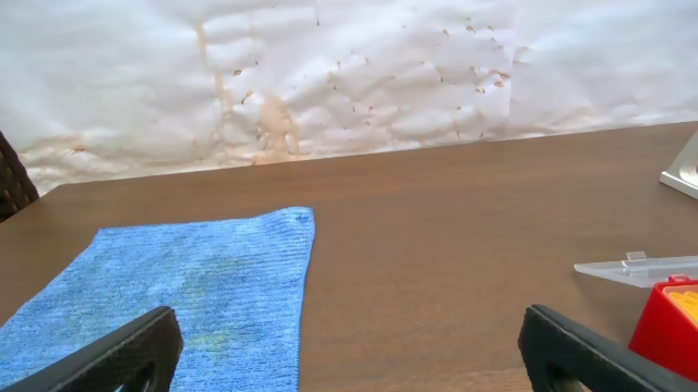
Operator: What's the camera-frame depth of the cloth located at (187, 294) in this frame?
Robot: ~35.0 centimeters
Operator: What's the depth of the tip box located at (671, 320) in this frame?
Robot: ~21.3 centimeters
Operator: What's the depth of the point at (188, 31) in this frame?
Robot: ~53.0 centimeters
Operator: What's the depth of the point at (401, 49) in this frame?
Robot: ~54.1 centimeters
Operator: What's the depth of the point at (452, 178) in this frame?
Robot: ~50.9 centimeters
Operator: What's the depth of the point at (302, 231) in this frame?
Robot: ~42.4 centimeters
